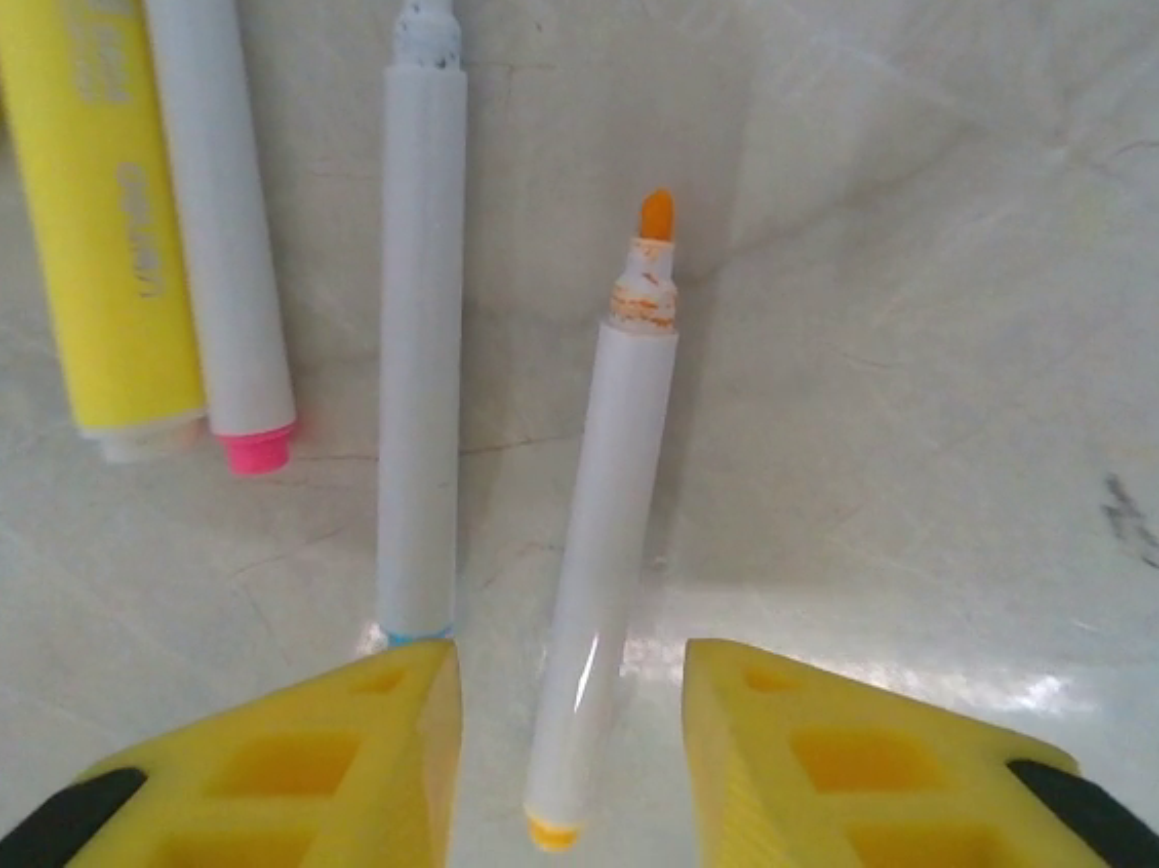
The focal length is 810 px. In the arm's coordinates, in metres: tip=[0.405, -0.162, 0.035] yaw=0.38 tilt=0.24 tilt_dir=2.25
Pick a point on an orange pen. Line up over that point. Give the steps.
Orange pen: at (608, 499)
Where the gripper would land: (576, 636)
Gap right in the picture ≈ 0.003 m
Gap up in the picture ≈ 0.019 m
Picture right, in the arm's axes = (cos(yaw), sin(yaw)) = (cos(0.38), sin(0.38)) = (0.929, 0.371)
Picture up, in the arm's axes = (-sin(yaw), cos(yaw)) = (-0.371, 0.929)
Move = gap right · picture right + gap up · picture up = 0.003 · (0.929, 0.371) + 0.019 · (-0.371, 0.929) = (-0.004, 0.019) m
Goal = tip + move = (0.405, -0.162) + (-0.004, 0.019) = (0.401, -0.143) m
Distance to move = √((-0.004)² + 0.019²) = 0.019 m
Already lined up (within 0.02 m)? 0.019 < 0.02, so yes
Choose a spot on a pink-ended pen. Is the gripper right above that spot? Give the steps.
Pink-ended pen: at (210, 173)
Where the gripper would land: (576, 636)
Gap right in the picture ≈ -0.040 m
Gap up in the picture ≈ 0.058 m
Picture right, in the arm's axes = (cos(yaw), sin(yaw)) = (cos(0.38), sin(0.38)) = (0.929, 0.371)
Picture up, in the arm's axes = (-sin(yaw), cos(yaw)) = (-0.371, 0.929)
Move = gap right · picture right + gap up · picture up = -0.040 · (0.929, 0.371) + 0.058 · (-0.371, 0.929) = (-0.059, 0.039) m
Goal = tip + move = (0.405, -0.162) + (-0.059, 0.039) = (0.346, -0.123) m
Distance to move = √((-0.059)² + 0.039²) = 0.071 m
Lined up (within 0.02 m)? 0.071 ≥ 0.02, so no
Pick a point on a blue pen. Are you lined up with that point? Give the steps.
Blue pen: at (421, 335)
Where the gripper would land: (576, 636)
Gap right in the picture ≈ -0.019 m
Gap up in the picture ≈ 0.039 m
Picture right, in the arm's axes = (cos(yaw), sin(yaw)) = (cos(0.38), sin(0.38)) = (0.929, 0.371)
Picture up, in the arm's axes = (-sin(yaw), cos(yaw)) = (-0.371, 0.929)
Move = gap right · picture right + gap up · picture up = -0.019 · (0.929, 0.371) + 0.039 · (-0.371, 0.929) = (-0.032, 0.029) m
Goal = tip + move = (0.405, -0.162) + (-0.032, 0.029) = (0.373, -0.133) m
Distance to move = √((-0.032)² + 0.029²) = 0.043 m
Lined up (within 0.02 m)? 0.043 ≥ 0.02, so no
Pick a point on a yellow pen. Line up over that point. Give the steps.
Yellow pen: at (81, 173)
Where the gripper would land: (576, 636)
Gap right in the picture ≈ -0.052 m
Gap up in the picture ≈ 0.058 m
Picture right, in the arm's axes = (cos(yaw), sin(yaw)) = (cos(0.38), sin(0.38)) = (0.929, 0.371)
Picture up, in the arm's axes = (-sin(yaw), cos(yaw)) = (-0.371, 0.929)
Move = gap right · picture right + gap up · picture up = -0.052 · (0.929, 0.371) + 0.058 · (-0.371, 0.929) = (-0.070, 0.035) m
Goal = tip + move = (0.405, -0.162) + (-0.070, 0.035) = (0.335, -0.127) m
Distance to move = √((-0.070)² + 0.035²) = 0.078 m
Already lined up (within 0.02 m)? 0.078 ≥ 0.02, so no
